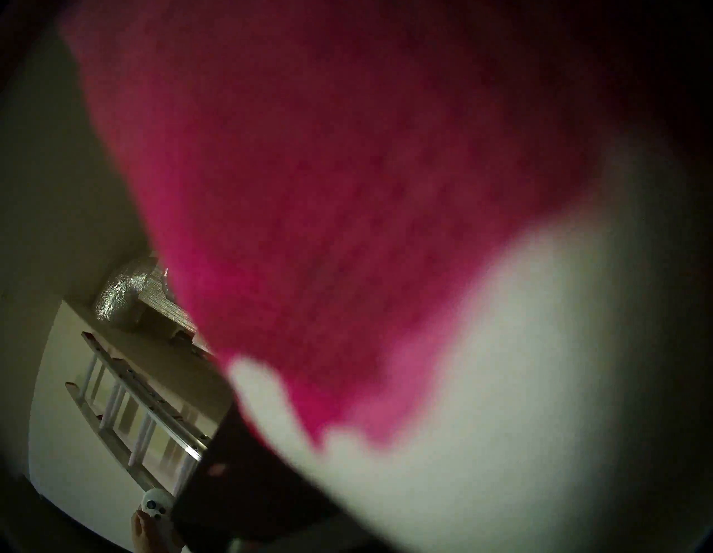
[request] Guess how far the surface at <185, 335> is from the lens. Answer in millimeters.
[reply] It's about 2030 millimeters away.
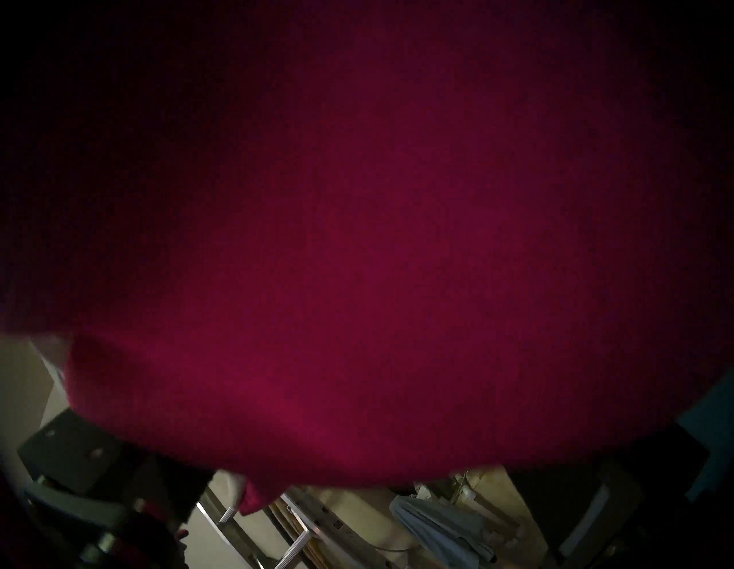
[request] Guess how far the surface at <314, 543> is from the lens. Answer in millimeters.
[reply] It's about 1012 millimeters away.
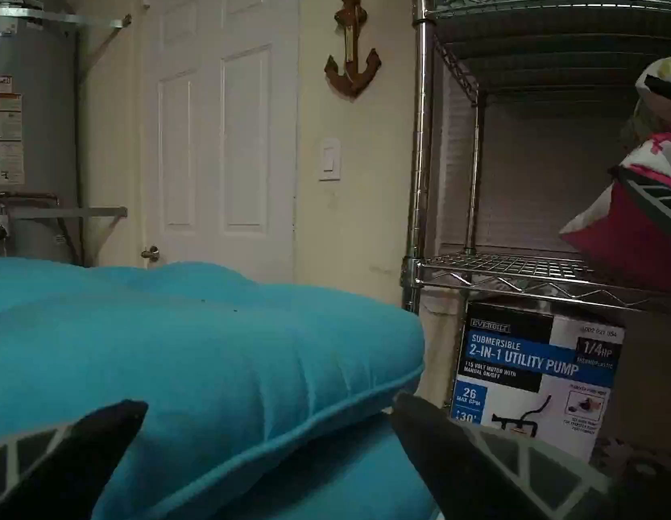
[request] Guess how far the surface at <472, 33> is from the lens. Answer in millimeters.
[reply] It's about 618 millimeters away.
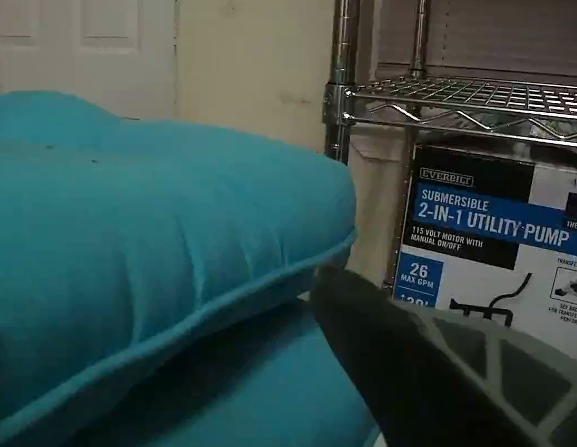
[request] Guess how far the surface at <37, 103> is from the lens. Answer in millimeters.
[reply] It's about 369 millimeters away.
